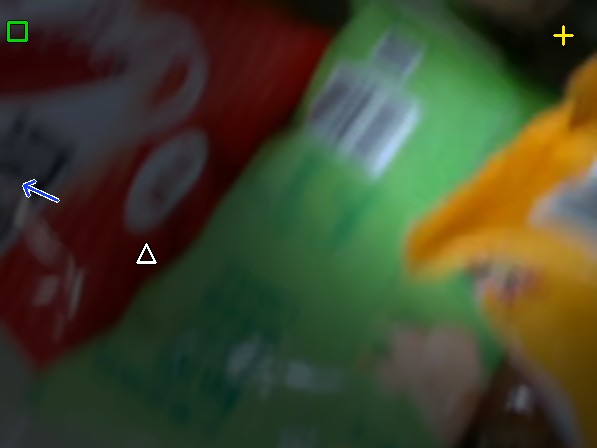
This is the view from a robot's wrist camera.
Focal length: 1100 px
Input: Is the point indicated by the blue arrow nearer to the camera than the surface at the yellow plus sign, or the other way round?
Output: The point indicated by the blue arrow
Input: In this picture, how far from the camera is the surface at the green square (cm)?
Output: 36.6 cm
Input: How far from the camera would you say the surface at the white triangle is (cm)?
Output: 36.8 cm
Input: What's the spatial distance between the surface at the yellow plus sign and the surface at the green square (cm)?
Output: 19.8 cm
